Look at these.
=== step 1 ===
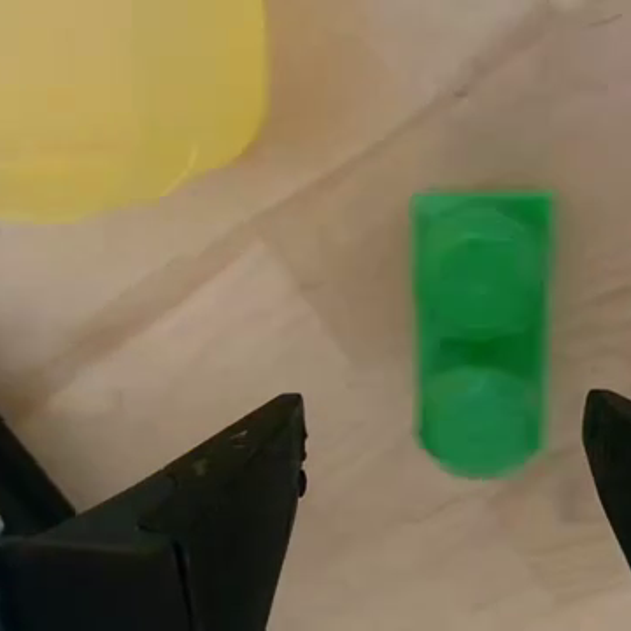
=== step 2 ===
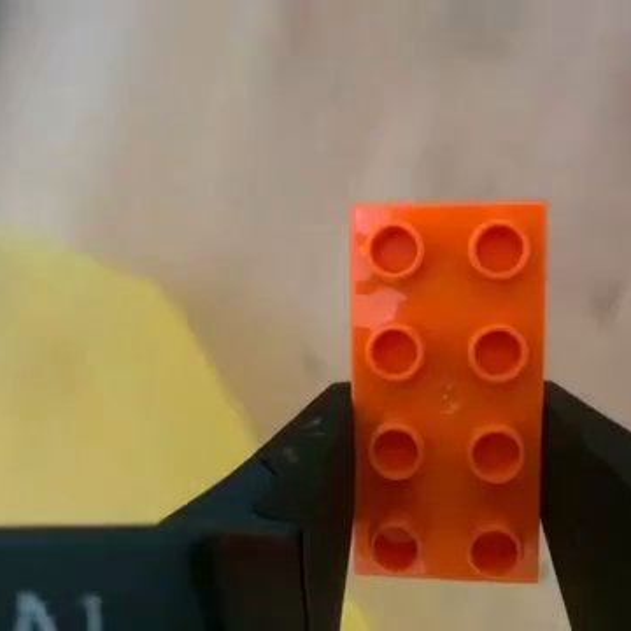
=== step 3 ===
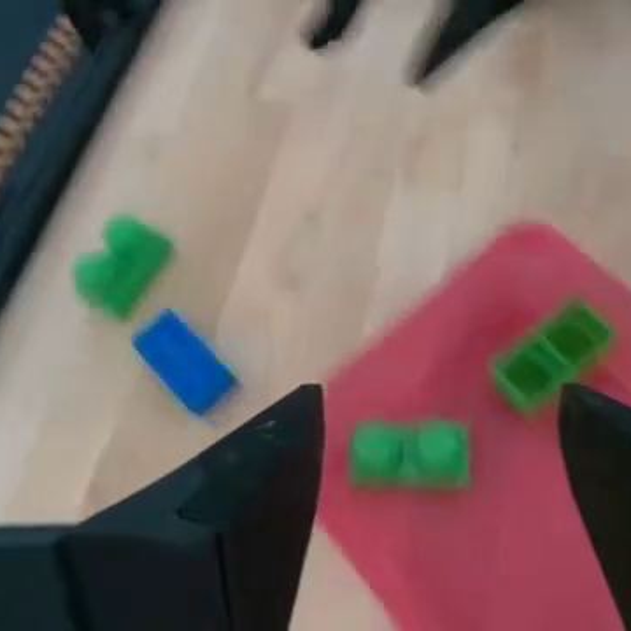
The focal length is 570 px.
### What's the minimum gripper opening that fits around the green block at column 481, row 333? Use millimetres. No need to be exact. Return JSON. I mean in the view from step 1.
{"value_mm": 28}

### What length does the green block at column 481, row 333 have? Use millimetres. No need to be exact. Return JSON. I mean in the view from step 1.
{"value_mm": 62}

